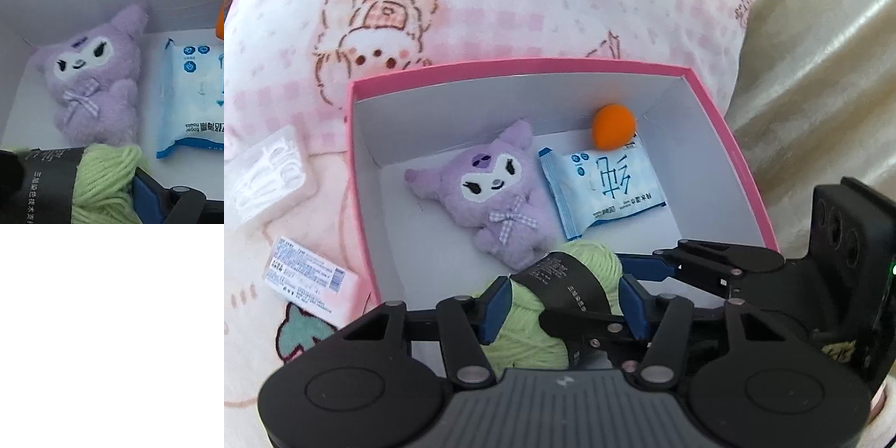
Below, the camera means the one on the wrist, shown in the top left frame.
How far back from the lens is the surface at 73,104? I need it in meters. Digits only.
0.209
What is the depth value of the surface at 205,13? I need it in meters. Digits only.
0.212
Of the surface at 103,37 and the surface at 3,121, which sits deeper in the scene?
surface at 3,121
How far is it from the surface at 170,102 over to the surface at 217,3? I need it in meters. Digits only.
0.079
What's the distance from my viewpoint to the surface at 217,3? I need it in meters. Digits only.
0.201
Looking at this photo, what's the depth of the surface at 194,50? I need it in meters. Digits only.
0.195
